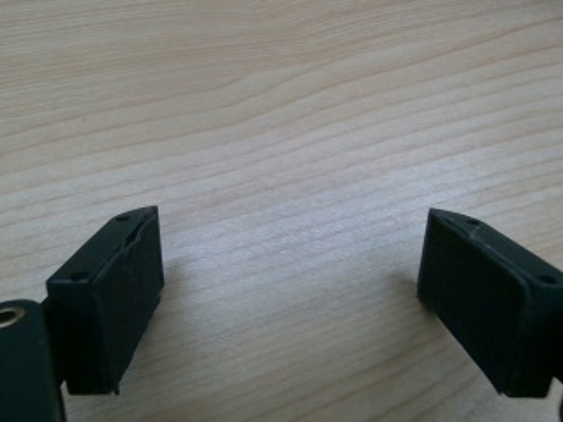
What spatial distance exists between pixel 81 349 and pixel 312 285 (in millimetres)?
63

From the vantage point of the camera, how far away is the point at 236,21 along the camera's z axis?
16.2 centimetres

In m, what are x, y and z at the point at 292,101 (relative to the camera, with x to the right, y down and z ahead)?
(0.004, -0.041, 0.142)

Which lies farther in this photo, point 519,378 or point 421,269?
point 421,269

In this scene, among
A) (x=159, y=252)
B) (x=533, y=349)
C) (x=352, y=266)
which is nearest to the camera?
(x=533, y=349)

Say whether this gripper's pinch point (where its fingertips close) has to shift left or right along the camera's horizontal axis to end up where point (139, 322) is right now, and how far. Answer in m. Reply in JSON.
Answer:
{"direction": "left", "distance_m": 0.032}

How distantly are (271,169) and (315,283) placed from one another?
0.041 meters

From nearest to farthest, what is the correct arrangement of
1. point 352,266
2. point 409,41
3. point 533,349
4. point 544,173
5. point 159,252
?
point 533,349, point 159,252, point 352,266, point 544,173, point 409,41

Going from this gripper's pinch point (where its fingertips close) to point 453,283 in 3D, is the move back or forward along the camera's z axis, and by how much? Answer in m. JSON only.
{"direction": "back", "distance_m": 0.032}

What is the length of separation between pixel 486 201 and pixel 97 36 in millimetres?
160

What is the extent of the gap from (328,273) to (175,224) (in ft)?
0.158

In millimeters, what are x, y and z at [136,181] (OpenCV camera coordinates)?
(-47, -9, 122)

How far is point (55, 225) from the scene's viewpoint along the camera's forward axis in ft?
0.368

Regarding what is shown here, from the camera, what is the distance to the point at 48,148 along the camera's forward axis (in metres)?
0.125

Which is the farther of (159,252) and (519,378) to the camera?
(159,252)

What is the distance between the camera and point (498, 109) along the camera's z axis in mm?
146

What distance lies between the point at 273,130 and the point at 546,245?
0.302 feet

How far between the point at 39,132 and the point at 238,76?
2.95 inches

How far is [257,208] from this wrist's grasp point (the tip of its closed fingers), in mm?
14

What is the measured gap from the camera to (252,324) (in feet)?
0.338

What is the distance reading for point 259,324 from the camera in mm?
103

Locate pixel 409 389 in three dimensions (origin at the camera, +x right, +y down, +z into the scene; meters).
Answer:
(0.032, 0.045, 0.098)

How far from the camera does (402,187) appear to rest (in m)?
0.127

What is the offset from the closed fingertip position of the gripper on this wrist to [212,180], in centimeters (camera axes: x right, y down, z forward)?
(-2.4, -1.8, 1.0)

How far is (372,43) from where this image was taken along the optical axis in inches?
6.31

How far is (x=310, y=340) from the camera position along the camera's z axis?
10.2 cm
